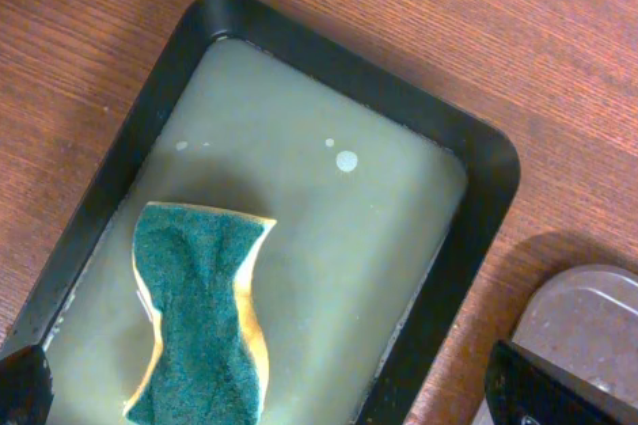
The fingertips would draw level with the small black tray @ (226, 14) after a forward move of 7.5 inches.
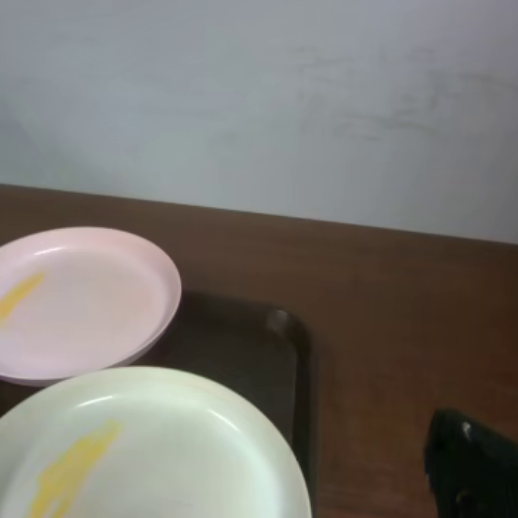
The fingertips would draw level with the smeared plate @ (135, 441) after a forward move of 5.8 inches.
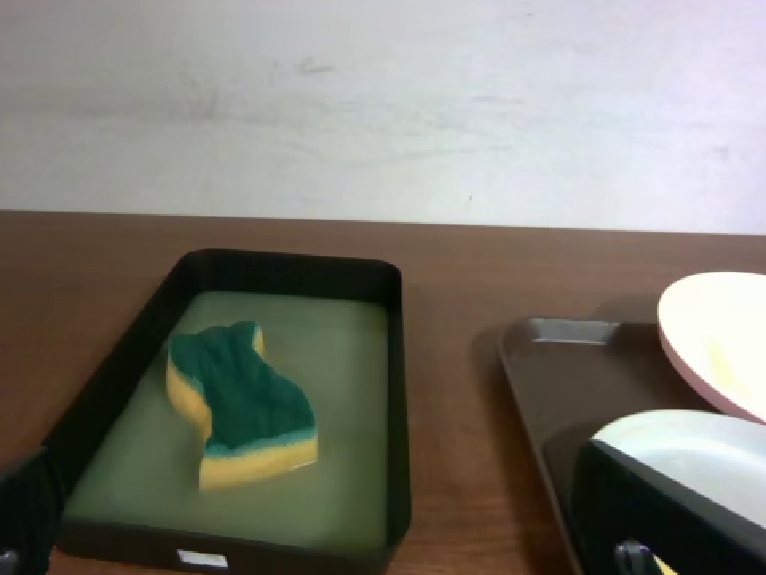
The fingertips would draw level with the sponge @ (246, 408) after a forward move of 6.6 inches.
